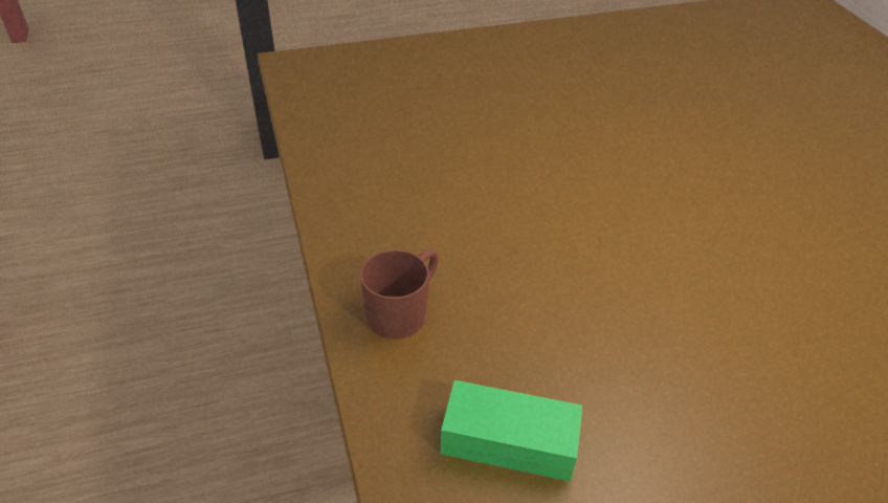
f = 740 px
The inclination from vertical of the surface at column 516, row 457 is 0 deg.
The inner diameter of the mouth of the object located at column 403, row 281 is 70 mm.
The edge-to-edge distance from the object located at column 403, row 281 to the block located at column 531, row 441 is 98 mm.
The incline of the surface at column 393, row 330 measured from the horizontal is 86 deg.
